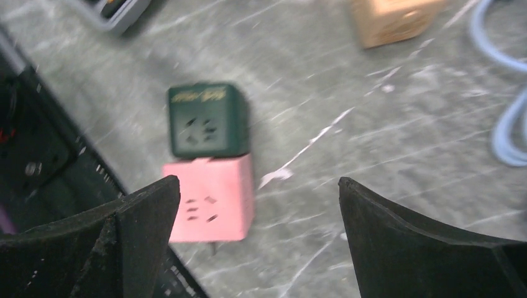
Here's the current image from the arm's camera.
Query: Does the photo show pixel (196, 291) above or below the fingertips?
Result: Below.
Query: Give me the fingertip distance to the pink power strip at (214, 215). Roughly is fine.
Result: Approximately 7cm.
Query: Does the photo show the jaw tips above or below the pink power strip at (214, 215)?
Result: Above.
